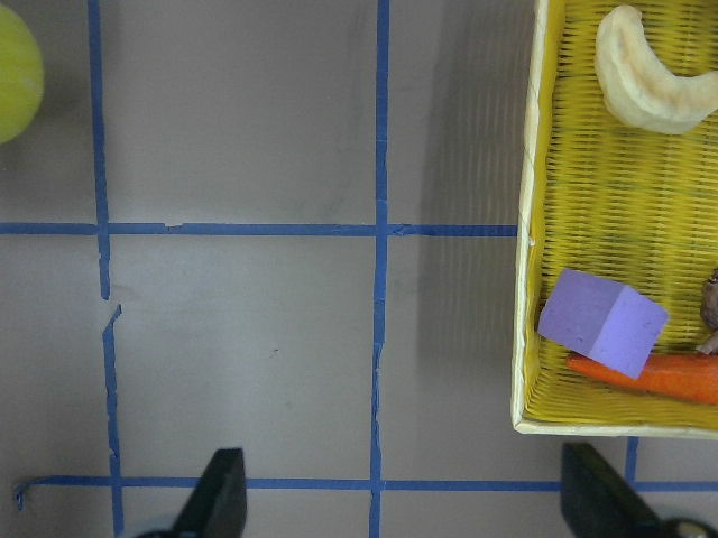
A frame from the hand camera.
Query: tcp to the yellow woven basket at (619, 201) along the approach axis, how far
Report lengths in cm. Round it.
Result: around 29 centimetres
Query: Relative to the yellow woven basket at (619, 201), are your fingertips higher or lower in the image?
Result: lower
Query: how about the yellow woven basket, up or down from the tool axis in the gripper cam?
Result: up
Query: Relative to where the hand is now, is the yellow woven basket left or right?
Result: right
